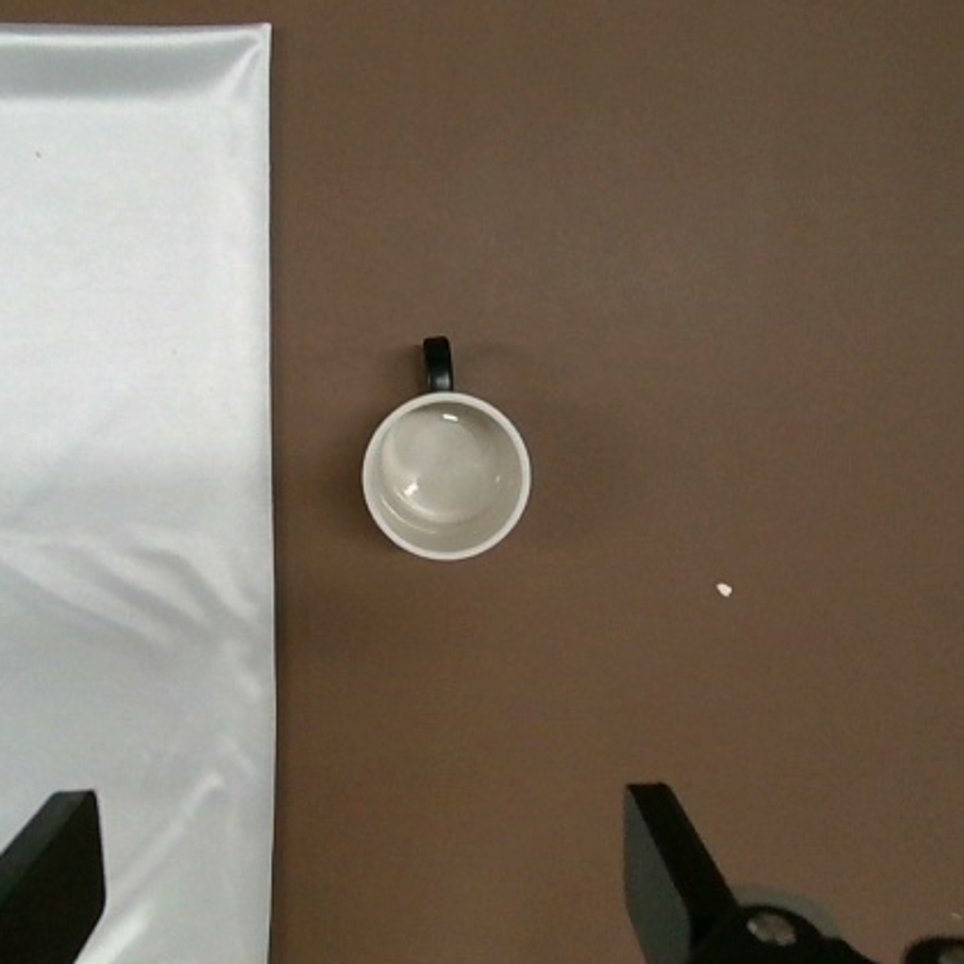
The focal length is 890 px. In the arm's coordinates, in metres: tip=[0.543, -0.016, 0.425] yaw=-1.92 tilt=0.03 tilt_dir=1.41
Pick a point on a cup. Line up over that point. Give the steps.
Cup: at (447, 463)
Spot straight below the gripper: (420, 490)
Gap right in the picture ≈ 0.018 m
Gap up in the picture ≈ 0.017 m
Picture right, in the arm's axes = (cos(yaw), sin(yaw)) = (cos(-1.92), sin(-1.92)) = (-0.342, -0.940)
Picture up, in the arm's axes = (-sin(yaw), cos(yaw)) = (0.940, -0.342)
Move = gap right × picture right + gap up × picture up = 0.018 × (-0.342, -0.940) + 0.017 × (0.940, -0.342) = (0.010, -0.023) m
New position = tip + move = (0.543, -0.016) + (0.010, -0.023) = (0.553, -0.039) m
Length of the move = √(0.010² + (-0.023)²) = 0.025 m
Lined up to begin with (within 0.02 m)? 0.025 ≥ 0.02, so no
